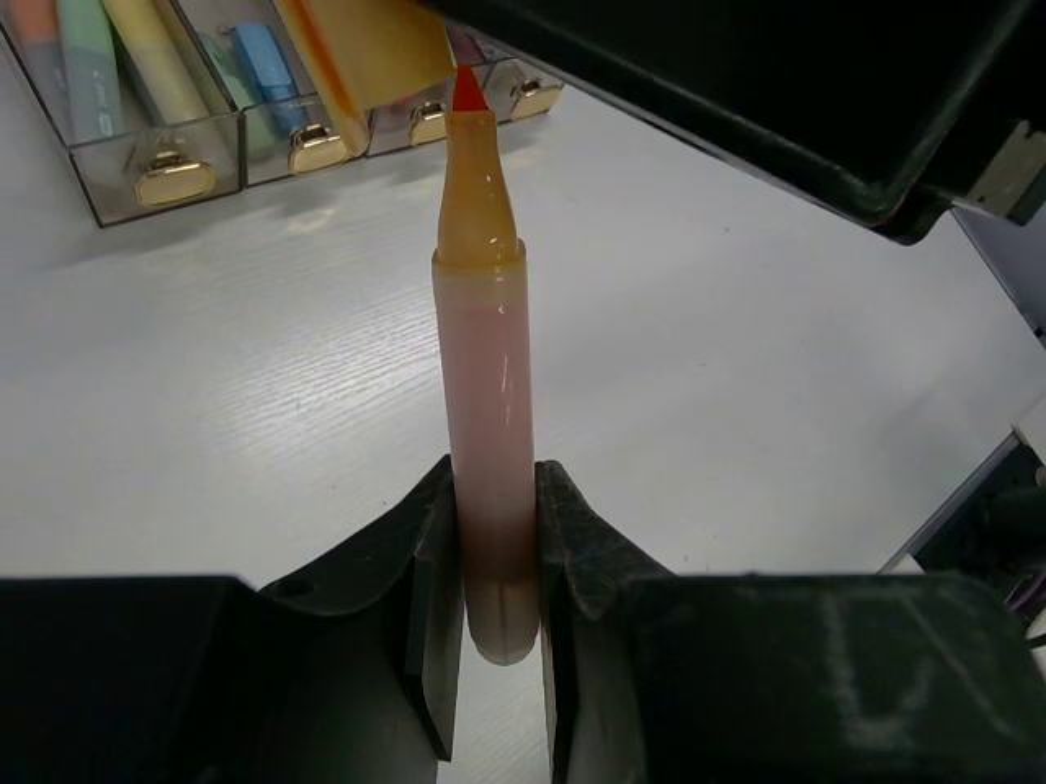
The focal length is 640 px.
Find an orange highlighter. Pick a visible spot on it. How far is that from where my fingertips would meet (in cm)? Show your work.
Where the fingertips would meet: pixel (502, 471), depth ≈ 14.9 cm
Orange highlighter: pixel (481, 253), depth ≈ 9.0 cm
Ahead = object depth - fingertip depth = 9.0 - 14.9 = -5.9 cm
Right of the fingertips ≈ -0.1 cm
Down from the fingertips ≈ -3.7 cm
Total distance = sqrt(ahead^2 + right^2 + down^2) = sqrt((-5.9)^2 + (-0.1)^2 + (-3.7)^2) = 7.0 cm
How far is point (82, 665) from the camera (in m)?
0.031
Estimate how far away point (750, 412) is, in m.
0.461
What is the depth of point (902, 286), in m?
0.579
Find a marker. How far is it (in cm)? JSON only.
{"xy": [92, 80], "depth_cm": 32.3}
